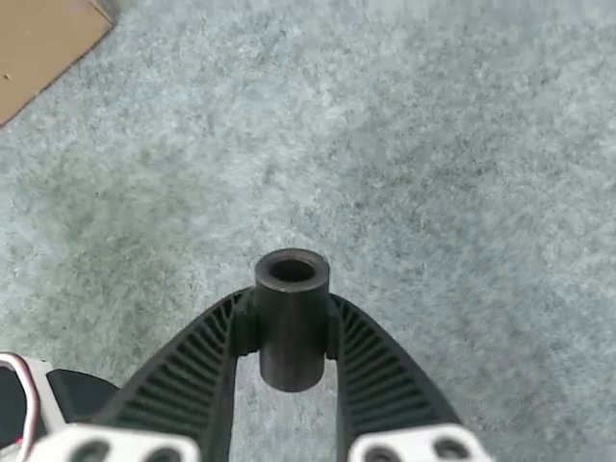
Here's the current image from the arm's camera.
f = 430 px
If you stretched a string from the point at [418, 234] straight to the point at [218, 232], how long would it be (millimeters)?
The distance of the point at [418, 234] from the point at [218, 232] is about 109 millimeters.
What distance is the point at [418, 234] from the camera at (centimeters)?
Looking through the camera, the point at [418, 234] is about 21.9 centimeters away.
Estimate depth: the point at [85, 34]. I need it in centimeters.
The camera is separated from the point at [85, 34] by 26.8 centimeters.
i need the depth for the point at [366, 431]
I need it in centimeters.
The distance between the lens and the point at [366, 431] is 8.1 centimeters.
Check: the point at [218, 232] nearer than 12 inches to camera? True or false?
true
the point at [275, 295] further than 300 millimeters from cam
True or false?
false
